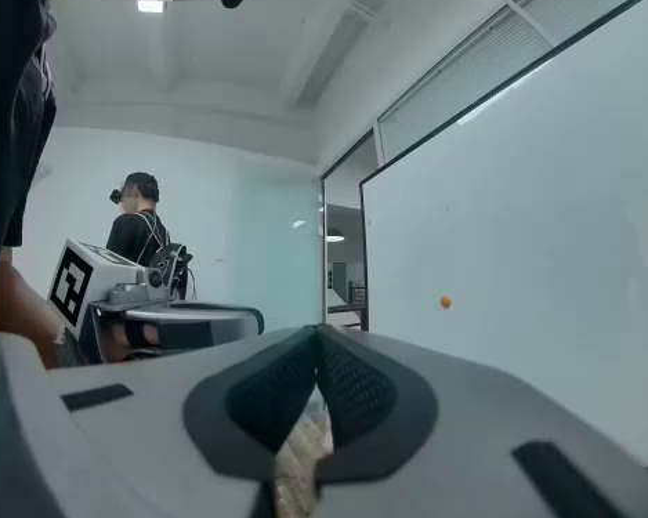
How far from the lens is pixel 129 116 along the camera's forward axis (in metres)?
1.381

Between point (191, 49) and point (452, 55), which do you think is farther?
point (191, 49)

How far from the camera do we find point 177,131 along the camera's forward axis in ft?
5.379

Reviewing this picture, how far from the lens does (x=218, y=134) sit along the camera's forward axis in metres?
1.845

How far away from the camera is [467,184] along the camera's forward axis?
0.485 meters

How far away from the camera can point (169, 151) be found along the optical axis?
1.490 m

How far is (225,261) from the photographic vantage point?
5.501 ft

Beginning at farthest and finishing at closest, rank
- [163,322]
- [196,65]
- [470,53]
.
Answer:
[196,65]
[470,53]
[163,322]

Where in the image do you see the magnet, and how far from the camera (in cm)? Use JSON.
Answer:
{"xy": [445, 300], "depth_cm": 56.3}

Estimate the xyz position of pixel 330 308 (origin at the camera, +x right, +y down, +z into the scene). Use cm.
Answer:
(7.6, 54.2, 228.1)

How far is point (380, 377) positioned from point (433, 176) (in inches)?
26.76

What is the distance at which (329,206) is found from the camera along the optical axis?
219.0cm

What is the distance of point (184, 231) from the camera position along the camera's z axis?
1.538 meters

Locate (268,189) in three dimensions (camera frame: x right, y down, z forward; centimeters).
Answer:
(-53.4, -65.8, 188.4)

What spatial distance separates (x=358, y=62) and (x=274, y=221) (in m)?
1.783

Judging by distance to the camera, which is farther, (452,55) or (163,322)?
(452,55)

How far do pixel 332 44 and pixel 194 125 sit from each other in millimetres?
1754

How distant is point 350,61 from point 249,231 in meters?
2.056
